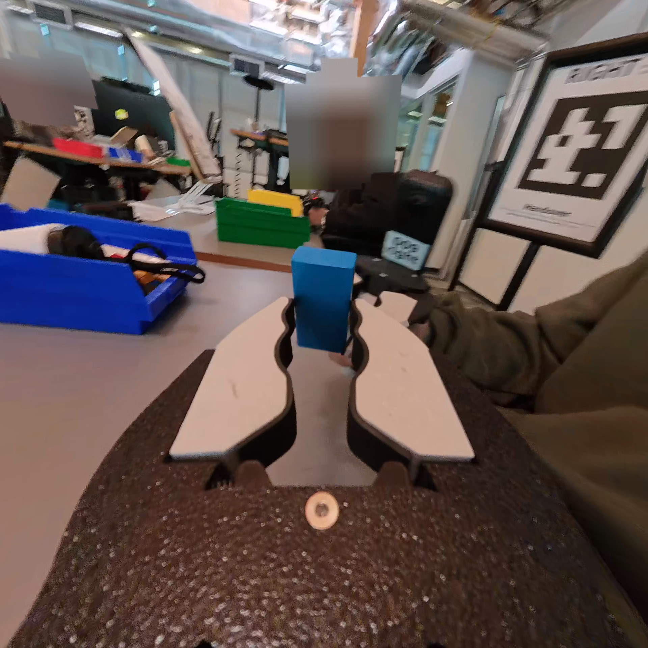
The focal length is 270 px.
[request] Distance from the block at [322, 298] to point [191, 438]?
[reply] About 0.08 metres apart.
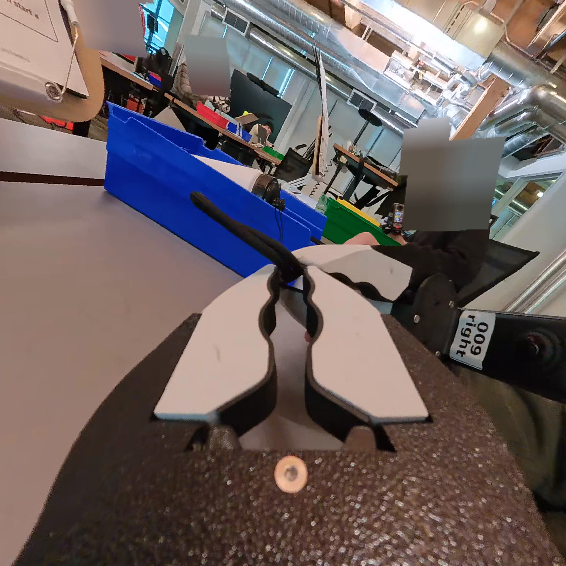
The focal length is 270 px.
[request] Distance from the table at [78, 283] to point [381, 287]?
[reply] About 0.23 metres apart.
